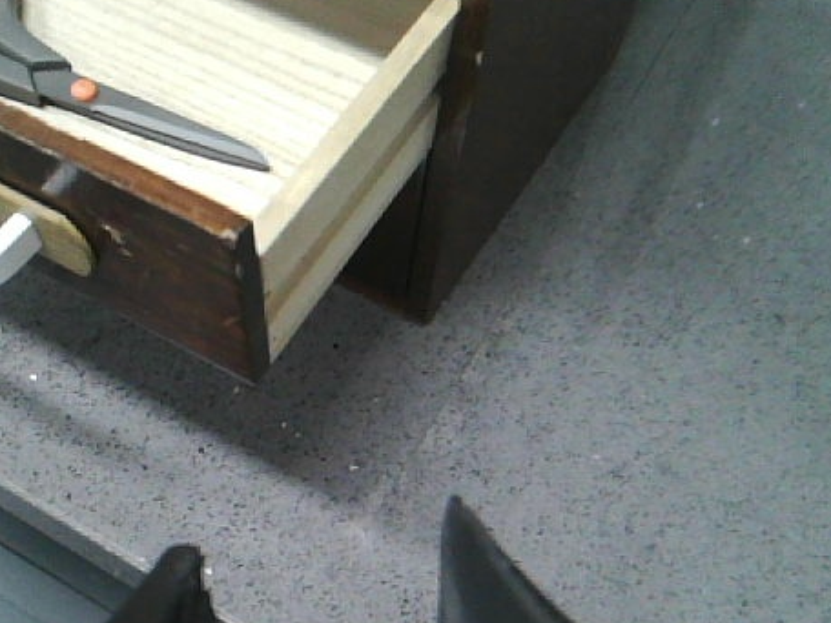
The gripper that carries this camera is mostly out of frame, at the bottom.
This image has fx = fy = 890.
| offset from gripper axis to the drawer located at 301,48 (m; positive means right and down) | [-0.01, -0.06] |
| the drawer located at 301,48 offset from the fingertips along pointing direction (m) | 0.30 |
